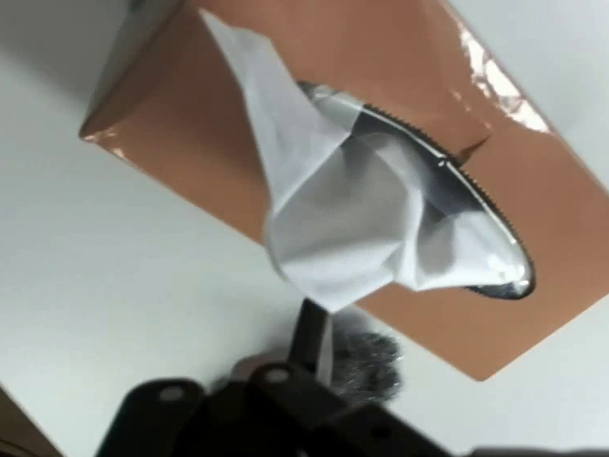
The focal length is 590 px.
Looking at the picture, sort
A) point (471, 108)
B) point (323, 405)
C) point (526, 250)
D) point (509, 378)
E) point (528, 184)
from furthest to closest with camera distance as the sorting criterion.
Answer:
point (509, 378)
point (526, 250)
point (528, 184)
point (471, 108)
point (323, 405)

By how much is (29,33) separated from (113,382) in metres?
0.263

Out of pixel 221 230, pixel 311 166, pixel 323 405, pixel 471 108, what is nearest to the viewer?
pixel 323 405

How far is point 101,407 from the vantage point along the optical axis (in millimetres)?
484

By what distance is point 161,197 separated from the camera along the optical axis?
1.223 ft

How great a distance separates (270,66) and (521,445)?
1.848 ft

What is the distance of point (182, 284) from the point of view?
41.5 cm

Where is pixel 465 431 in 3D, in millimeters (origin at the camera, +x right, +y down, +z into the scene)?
(158, 200, 560)

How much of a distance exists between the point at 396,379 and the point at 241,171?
1.048 feet

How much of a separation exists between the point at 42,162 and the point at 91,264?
0.251ft

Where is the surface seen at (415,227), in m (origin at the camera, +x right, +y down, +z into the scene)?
(0.031, 0.000, 0.166)

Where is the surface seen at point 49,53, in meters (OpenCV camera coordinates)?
(-0.124, -0.086, 0.318)

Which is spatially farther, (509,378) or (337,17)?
(509,378)

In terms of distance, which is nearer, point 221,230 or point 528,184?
point 528,184

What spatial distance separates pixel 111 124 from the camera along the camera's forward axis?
206mm

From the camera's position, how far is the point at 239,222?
0.780 ft

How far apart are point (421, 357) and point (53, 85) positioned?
32.7cm

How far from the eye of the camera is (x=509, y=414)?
54.8 cm

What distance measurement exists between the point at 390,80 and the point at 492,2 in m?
0.148

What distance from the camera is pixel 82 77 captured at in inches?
12.84

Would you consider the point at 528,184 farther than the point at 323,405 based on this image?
Yes

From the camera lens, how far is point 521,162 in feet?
0.757

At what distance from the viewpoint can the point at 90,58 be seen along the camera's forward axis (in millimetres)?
320
